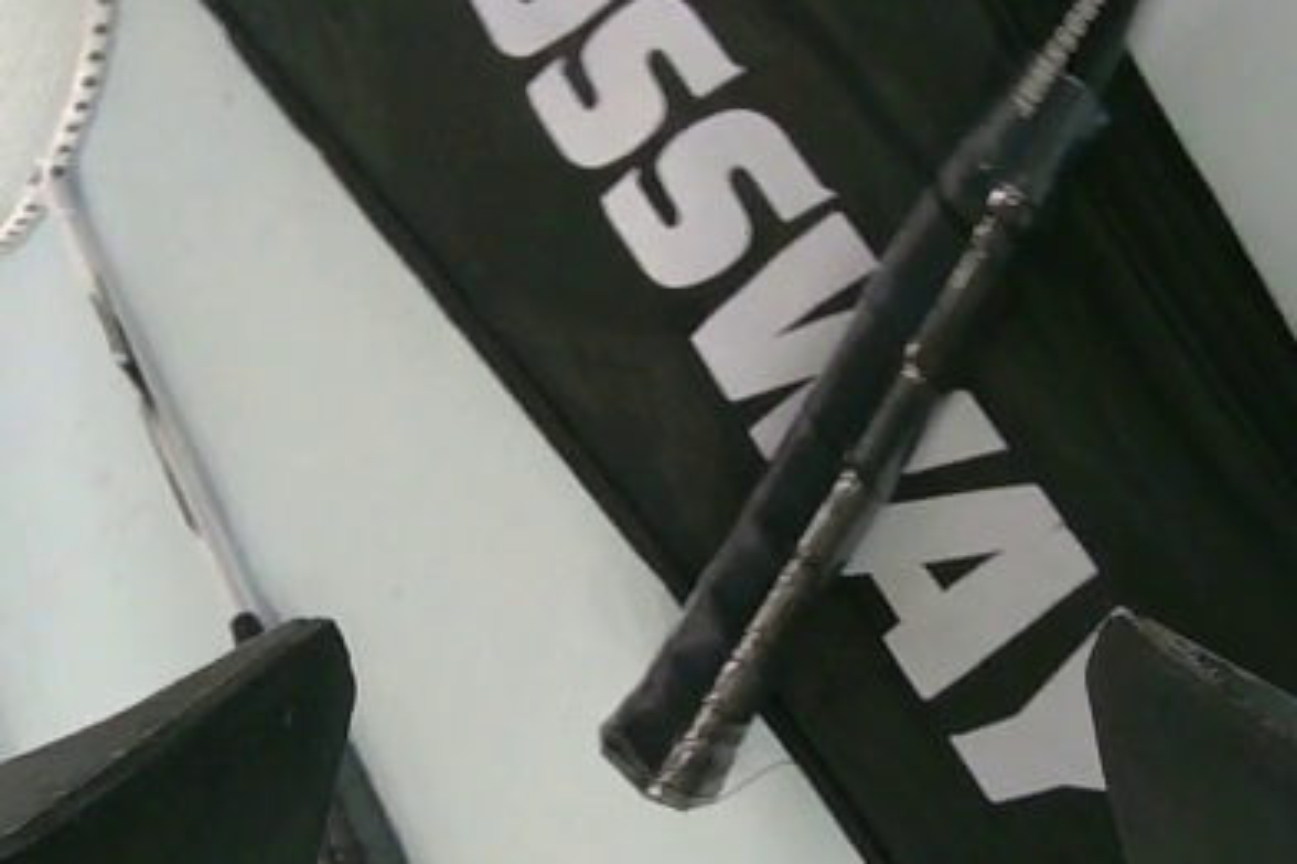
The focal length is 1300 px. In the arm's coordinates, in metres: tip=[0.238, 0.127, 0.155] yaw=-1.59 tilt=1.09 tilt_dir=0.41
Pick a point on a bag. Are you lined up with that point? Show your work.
Bag: pixel (630, 1)
Where the gripper would land if lowered straight down: (1152, 617)
Error right in the picture ≈ -0.124 m
Error up in the picture ≈ 0.154 m
Picture right, in the arm's axes = (cos(yaw), sin(yaw)) = (cos(-1.59), sin(-1.59)) = (-0.019, -1.000)
Picture up, in the arm's axes = (-sin(yaw), cos(yaw)) = (1.000, -0.019)
Move = error right · picture right + error up · picture up = -0.124 · (-0.019, -1.000) + 0.154 · (1.000, -0.019) = (0.156, 0.121) m
Target = tip + move = (0.238, 0.127) + (0.156, 0.121) = (0.394, 0.248) m
Length of the move = √(0.156² + 0.121²) = 0.197 m
Lined up (within 0.02 m)? 0.197 ≥ 0.02, so no
